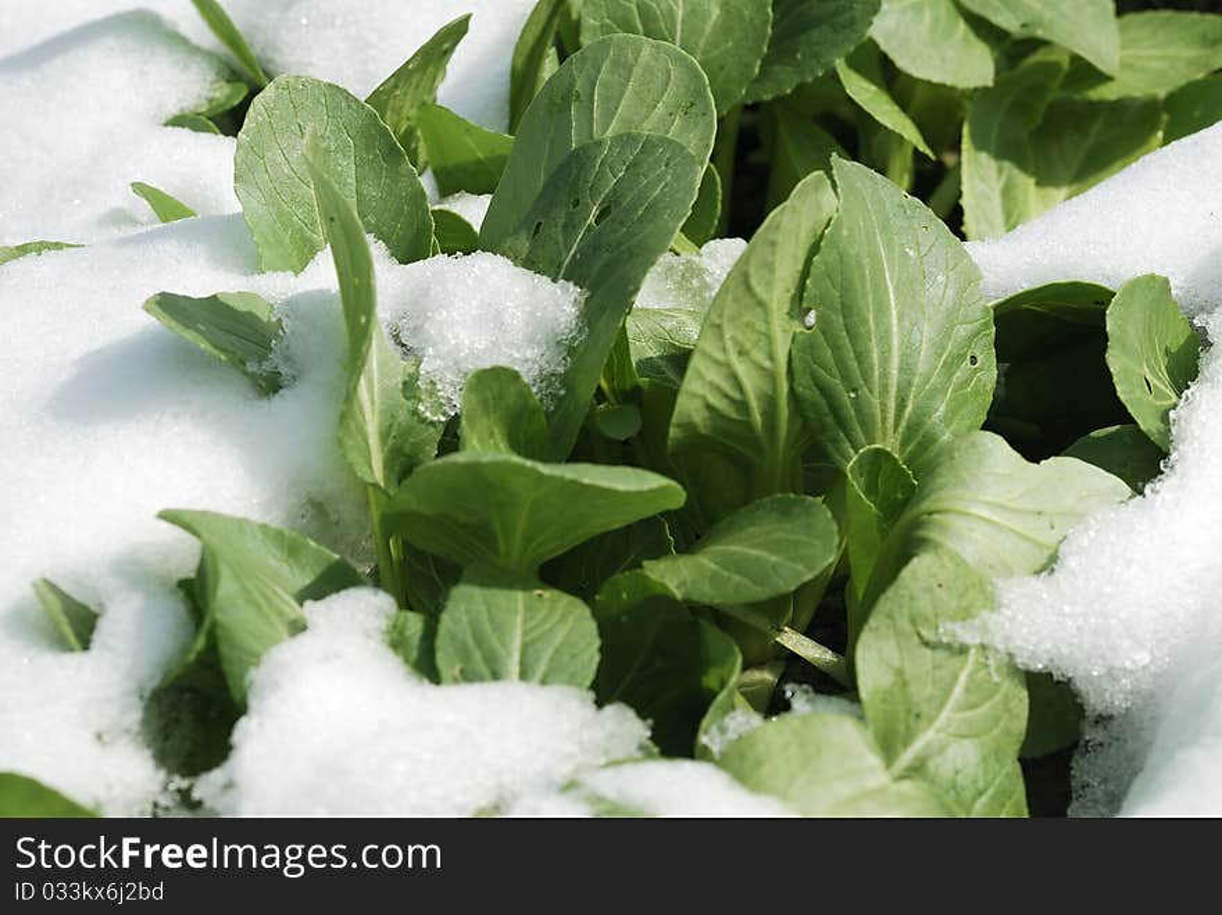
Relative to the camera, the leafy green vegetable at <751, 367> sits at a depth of 56 centimetres.
